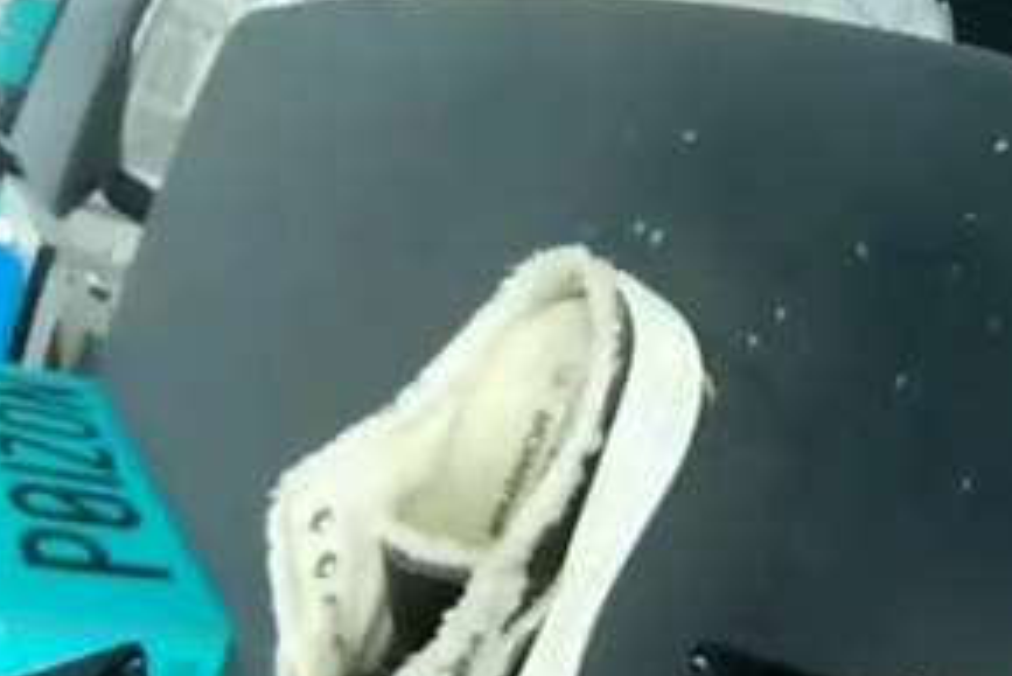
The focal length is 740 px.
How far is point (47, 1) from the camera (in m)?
2.127
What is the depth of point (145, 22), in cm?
109.0
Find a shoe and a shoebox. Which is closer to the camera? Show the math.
Shoe: pixel (583, 415), depth: about 22.1 cm
Shoebox: pixel (54, 558), depth: about 41.4 cm
Comparison: 22.1 < 41.4
Answer: shoe
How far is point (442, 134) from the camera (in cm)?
38.1
